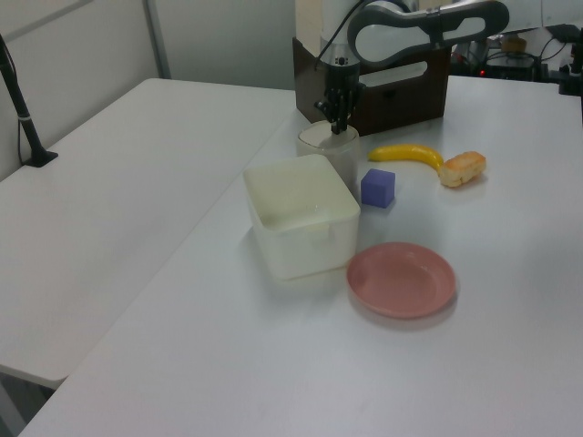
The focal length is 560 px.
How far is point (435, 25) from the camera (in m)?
0.90
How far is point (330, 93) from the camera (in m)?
1.15
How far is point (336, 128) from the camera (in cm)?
123.3
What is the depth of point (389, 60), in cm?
96.5
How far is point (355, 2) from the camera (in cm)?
100.3
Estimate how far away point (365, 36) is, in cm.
93.6
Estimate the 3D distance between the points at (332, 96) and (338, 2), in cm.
20.4
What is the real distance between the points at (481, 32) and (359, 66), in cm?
28.1
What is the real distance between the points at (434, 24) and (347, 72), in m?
0.24
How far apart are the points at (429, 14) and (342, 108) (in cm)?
32.3
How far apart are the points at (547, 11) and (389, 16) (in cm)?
24.6
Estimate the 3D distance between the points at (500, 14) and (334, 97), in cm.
38.0
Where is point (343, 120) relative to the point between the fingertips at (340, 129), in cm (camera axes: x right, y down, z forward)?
0.7, -1.9, -1.1
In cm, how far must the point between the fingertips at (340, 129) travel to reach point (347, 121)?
2.7
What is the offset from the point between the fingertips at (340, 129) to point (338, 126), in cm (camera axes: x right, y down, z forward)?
-0.7, -0.3, -2.9
